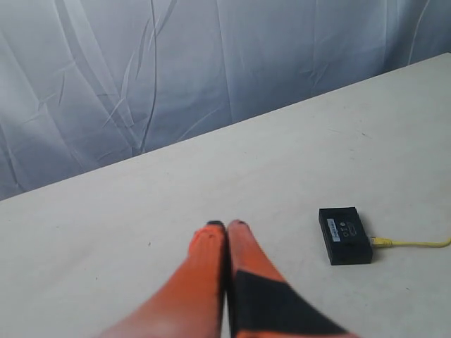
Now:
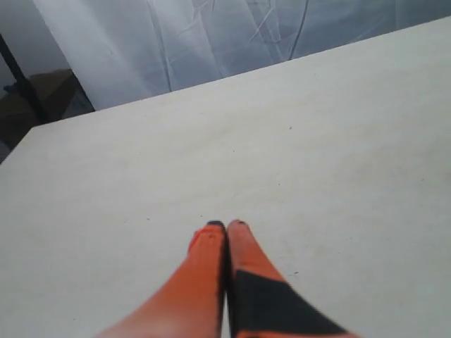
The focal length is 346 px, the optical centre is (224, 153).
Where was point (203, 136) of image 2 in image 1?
[60, 261]
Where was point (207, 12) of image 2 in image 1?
[54, 103]
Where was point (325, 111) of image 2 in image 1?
[178, 222]
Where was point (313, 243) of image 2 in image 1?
out of view
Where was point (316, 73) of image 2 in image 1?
[168, 173]
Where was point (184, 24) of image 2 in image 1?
[28, 115]
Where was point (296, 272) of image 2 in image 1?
out of view
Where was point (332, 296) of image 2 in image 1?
out of view
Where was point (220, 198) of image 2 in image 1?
out of view
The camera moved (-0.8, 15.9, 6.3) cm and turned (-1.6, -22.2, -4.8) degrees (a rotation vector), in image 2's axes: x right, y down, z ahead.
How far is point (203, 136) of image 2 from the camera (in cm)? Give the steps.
Same point in image 1: (60, 261)
Lens distortion: small
Without the rotation = (60, 261) rotated by (1.6, 22.2, 4.8) degrees = (198, 233)
Disparity in y = 233 − 136 = 97 px
Pixels from centre = 233 − 153 = 80 px
Depth = (focal length × move down − pixels from centre × move ahead) / disparity = (346 × 15.9 − 80 × 6.3) / 97 = (5501.4 − 504) / 97 = 4997.4 / 97 = 51.5 cm
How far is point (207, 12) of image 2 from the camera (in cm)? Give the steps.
Same point in image 1: (54, 103)
Lens distortion: small
Without the rotation = (54, 103) rotated by (1.6, 22.2, 4.8) degrees = (204, 91)
Disparity in y = 91 − 12 = 79 px
Pixels from centre = 91 − 153 = -62 px
Depth = (focal length × move down − pixels from centre × move ahead) / disparity = (346 × 15.9 − (-62) × 6.3) / 79 = (5501.4 − (-390.6)) / 79 = 5892 / 79 = 74.6 cm
